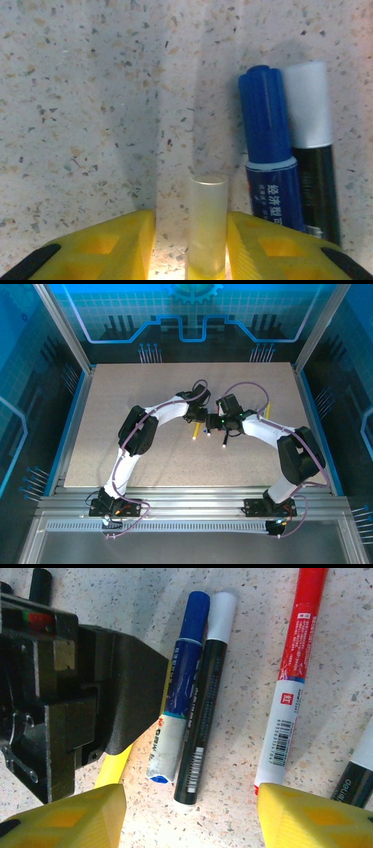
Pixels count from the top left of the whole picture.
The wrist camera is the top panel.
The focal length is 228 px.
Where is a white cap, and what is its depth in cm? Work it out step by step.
Pixel: (308, 105)
Endpoints: (303, 63), (313, 148)
Size in pixels = √((313 − 303)² + (148 − 63)²) = 86 px
Actual size ≈ 3.1 cm
Depth = focal length × actual size / size in pixels = 228 × 3.1 / 86 = 8.2 cm
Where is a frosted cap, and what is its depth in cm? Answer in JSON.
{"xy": [207, 216], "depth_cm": 8.9}
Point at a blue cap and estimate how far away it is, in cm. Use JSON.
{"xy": [265, 114], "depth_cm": 7.9}
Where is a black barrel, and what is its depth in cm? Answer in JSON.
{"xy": [317, 187], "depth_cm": 8.5}
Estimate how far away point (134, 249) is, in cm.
6.4
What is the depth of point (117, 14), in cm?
8.4
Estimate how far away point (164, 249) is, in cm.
9.6
